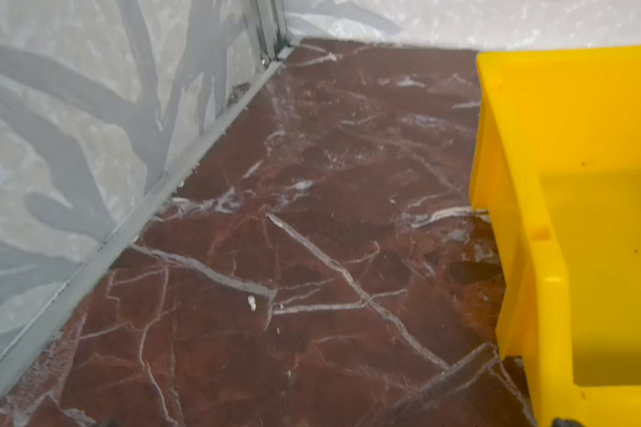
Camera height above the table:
0.199 m.
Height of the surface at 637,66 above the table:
0.070 m.
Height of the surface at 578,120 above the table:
0.040 m.
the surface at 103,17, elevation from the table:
0.086 m.
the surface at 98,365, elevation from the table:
0.000 m.
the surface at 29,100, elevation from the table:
0.068 m.
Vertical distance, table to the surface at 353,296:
0.000 m.
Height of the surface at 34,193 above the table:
0.019 m.
